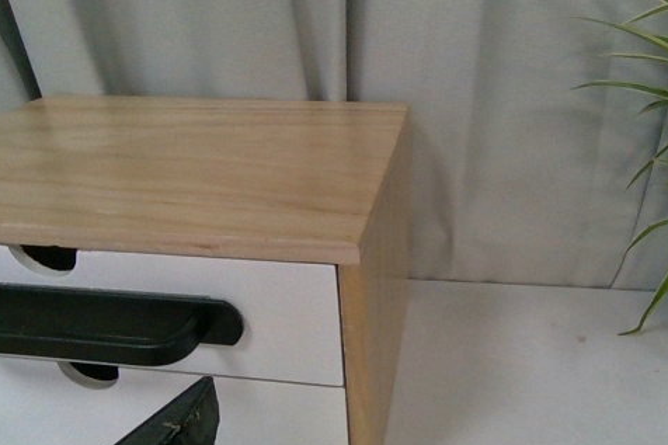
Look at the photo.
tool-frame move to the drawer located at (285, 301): left 6.2 cm, down 9.0 cm and forward 16.3 cm
